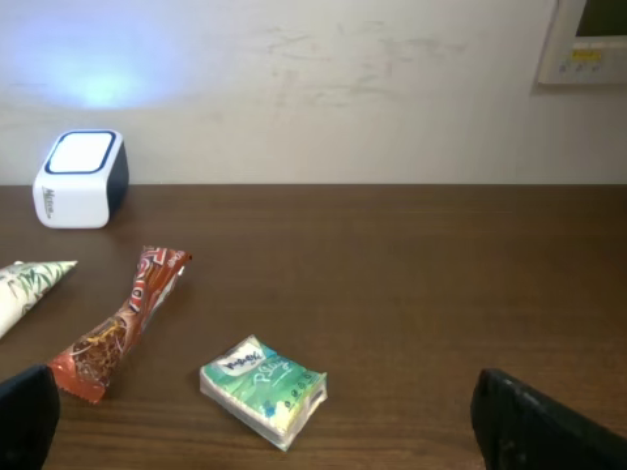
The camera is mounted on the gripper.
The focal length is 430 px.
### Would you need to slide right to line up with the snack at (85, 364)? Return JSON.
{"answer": false}

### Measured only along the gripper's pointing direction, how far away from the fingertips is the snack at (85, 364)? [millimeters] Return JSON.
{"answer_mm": 165}

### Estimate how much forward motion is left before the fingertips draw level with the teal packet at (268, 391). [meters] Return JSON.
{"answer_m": 0.132}

